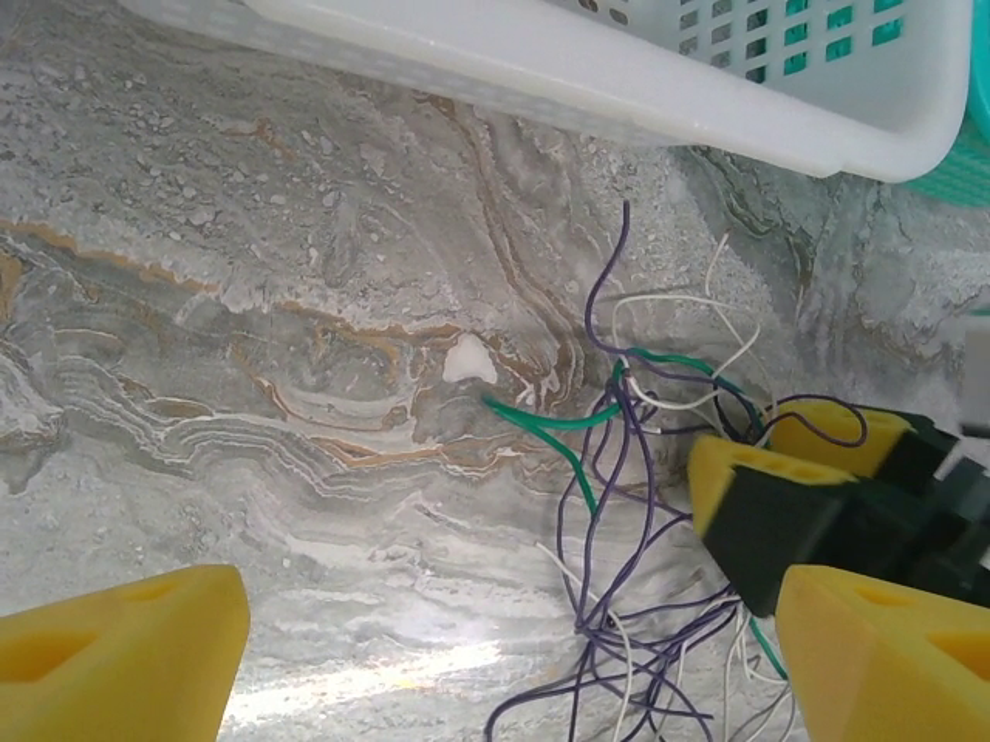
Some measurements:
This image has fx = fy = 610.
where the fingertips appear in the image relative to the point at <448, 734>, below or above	above
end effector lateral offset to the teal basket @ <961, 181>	right by 0.221m
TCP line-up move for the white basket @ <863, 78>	right by 0.112m, up by 0.074m
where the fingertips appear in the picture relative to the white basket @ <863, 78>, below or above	below
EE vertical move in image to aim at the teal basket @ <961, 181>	up
